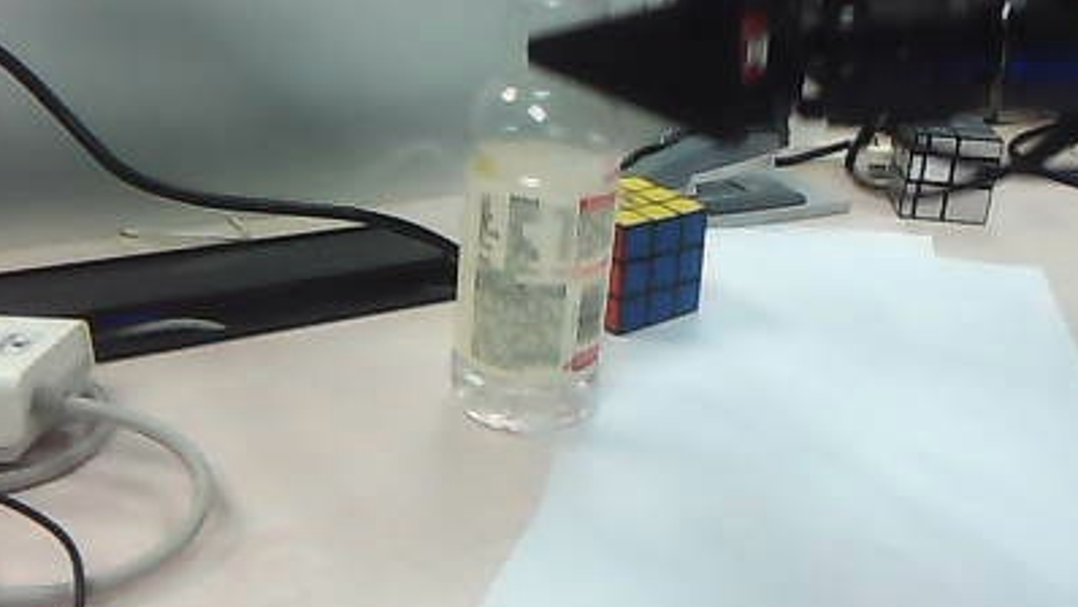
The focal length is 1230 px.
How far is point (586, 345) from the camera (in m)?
0.503
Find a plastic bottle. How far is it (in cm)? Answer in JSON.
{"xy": [543, 169], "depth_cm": 46.9}
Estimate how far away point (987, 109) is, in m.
0.408
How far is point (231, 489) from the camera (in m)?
0.451
